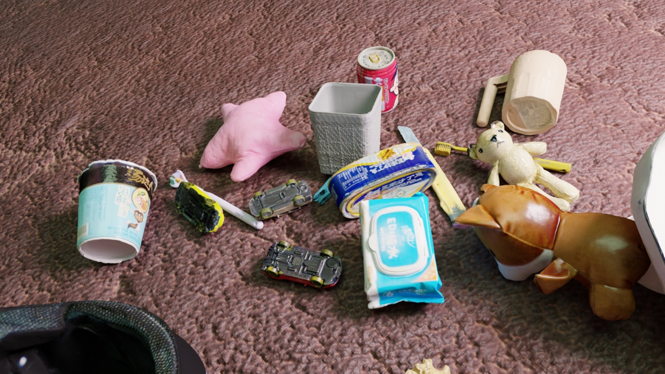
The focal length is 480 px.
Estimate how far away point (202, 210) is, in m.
0.689
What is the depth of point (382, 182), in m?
0.641
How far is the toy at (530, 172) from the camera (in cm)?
64.6
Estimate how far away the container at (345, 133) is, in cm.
70.0
